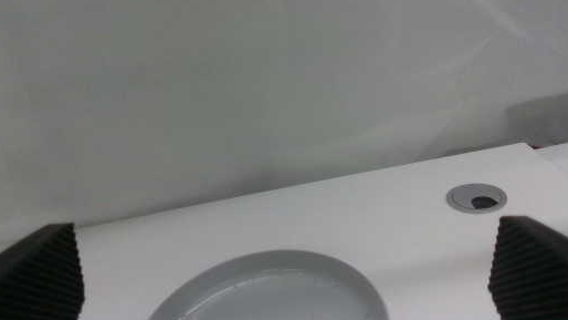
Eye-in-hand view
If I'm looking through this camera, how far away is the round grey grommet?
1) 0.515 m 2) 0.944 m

1) 0.515 m

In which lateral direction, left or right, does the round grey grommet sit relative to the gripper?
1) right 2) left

1) right

